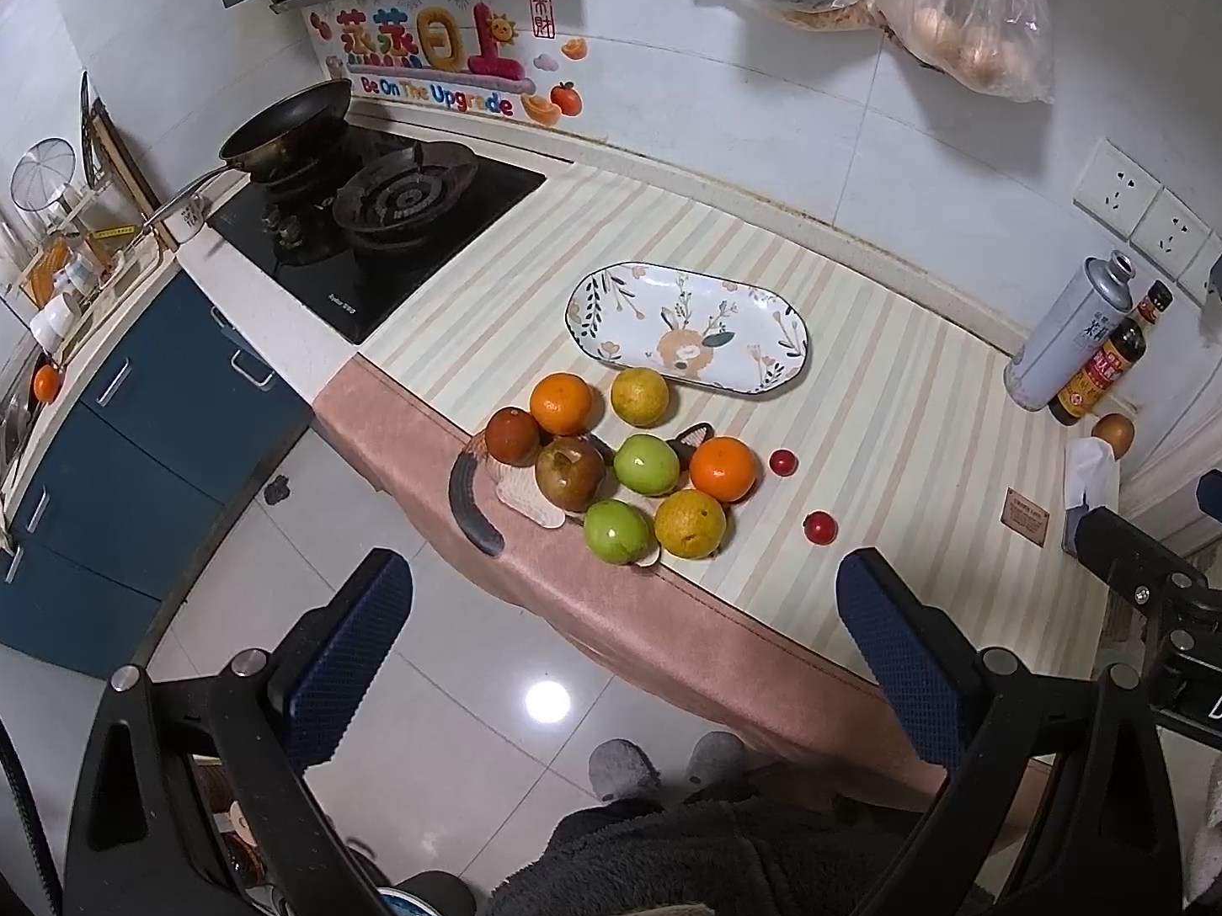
[request] Estimate the true distance between the gas stove at column 384, row 212 and the empty oval floral plate at column 687, row 327. Tell me briefly.
[reply] approx 52.0cm
[request] The empty oval floral plate at column 687, row 327 — how long is it? Tell me briefly.
[reply] Around 28.5cm long.
[request] The empty oval floral plate at column 687, row 327 or the frying pan at column 287, row 132, which one's closer? Tell me briefly.
[reply] The closer one is the empty oval floral plate.
